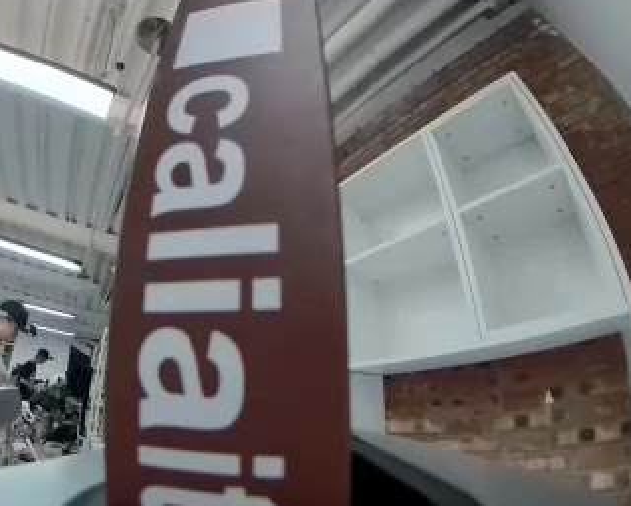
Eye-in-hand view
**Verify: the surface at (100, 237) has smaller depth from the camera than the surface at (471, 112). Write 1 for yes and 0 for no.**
0

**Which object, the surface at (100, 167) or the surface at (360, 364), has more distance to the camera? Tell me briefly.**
The surface at (100, 167).

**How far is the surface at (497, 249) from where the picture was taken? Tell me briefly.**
82.1 centimeters, roughly.

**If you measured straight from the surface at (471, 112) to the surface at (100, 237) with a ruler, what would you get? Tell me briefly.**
Best guess: 358.2 centimeters.

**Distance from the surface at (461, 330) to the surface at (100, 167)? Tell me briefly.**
Close to 279.6 centimeters.

